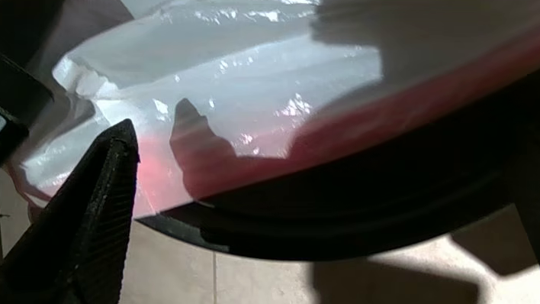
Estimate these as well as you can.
3D dist the spot at (489, 293) to the spot at (537, 289) (cm) ... 4
further back: the spot at (154, 253) or the spot at (537, 289) ... spot at (154, 253)
depth of the spot at (489, 293) (cm) ... 39
the spot at (490, 298) z distance from camera (cm) ... 39
viewer distance to the spot at (399, 268) (cm) ... 42
Euclidean distance the spot at (326, 294) to the spot at (154, 253) (cm) ... 19
the spot at (326, 294) distance from lens (cm) ... 44
camera depth of the spot at (340, 288) (cm) ... 44
